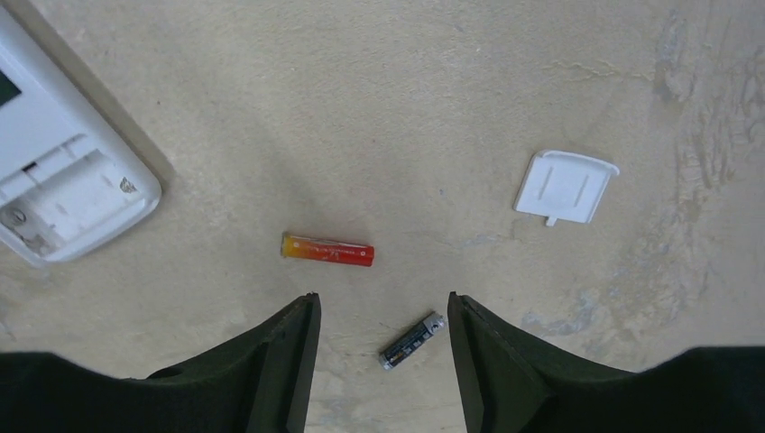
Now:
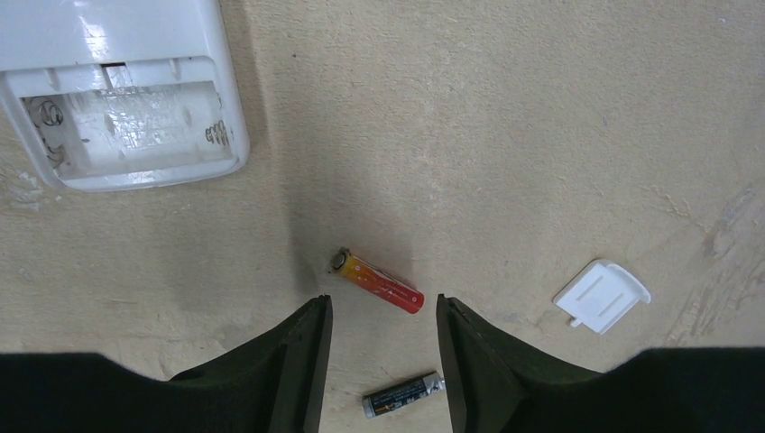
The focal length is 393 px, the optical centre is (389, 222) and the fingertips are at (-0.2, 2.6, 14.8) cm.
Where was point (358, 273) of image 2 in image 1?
[301, 249]
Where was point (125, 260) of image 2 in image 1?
[128, 301]
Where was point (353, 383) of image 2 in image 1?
[363, 345]
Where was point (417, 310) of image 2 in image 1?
[372, 261]
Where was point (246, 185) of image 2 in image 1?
[180, 213]
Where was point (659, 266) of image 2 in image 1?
[616, 133]
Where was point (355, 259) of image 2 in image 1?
[294, 239]
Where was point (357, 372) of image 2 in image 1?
[361, 333]
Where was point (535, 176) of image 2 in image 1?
[419, 105]
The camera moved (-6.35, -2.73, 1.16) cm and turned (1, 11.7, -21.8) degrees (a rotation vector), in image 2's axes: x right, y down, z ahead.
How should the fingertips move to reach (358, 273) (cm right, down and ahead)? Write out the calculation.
Match in image 1: (301, 249)
Lens distortion: small
Corrected for the turn = (301, 249) rotated by (-1, -11.7, 21.8) degrees = (208, 205)
Disparity in x = 208 - 358 = -150 px
Pixels from centre = 208 - 389 = -181 px
Depth = (focal length * move right - pixels from centre * move ahead) / disparity = (393 * (-6.35) - (-181) * 1.16) / (-150) = (-2495.55 - (-209.96)) / (-150) = -2285.59 / (-150) = 15.2 cm
Right of the camera = (x - centre x) * depth / focal length = (358 - 389) * 15.2 / 393 = -1.2 cm
Down from the camera = (y - centre y) * depth / focal length = (273 - 222) * 15.2 / 393 = 2.0 cm
Offset = (right, down, depth) - fingertips = (-1.2, 2.0, 15.2) - (-0.2, 2.6, 14.8) = (-1.0, -0.6, 0.4) cm
Between the fingers? maybe
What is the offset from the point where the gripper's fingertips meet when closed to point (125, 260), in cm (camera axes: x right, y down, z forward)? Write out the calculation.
Match in image 1: (128, 301)
Lens distortion: small
Corrected for the turn = (128, 301) rotated by (-1, -11.7, 21.8) degrees = (-22, 184)
Disparity in x = -22 - 125 = -147 px
Pixels from centre = -22 - 389 = -411 px
Depth = (focal length * move right - pixels from centre * move ahead) / disparity = (393 * (-6.35) - (-411) * 1.16) / (-147) = (-2495.55 - (-476.76)) / (-147) = -2018.79 / (-147) = 13.7 cm
Right of the camera = (x - centre x) * depth / focal length = (125 - 389) * 13.7 / 393 = -9.2 cm
Down from the camera = (y - centre y) * depth / focal length = (260 - 222) * 13.7 / 393 = 1.3 cm
Offset = (right, down, depth) - fingertips = (-9.2, 1.3, 13.7) - (-0.2, 2.6, 14.8) = (-9.0, -1.3, -1.1) cm
Between the fingers? no
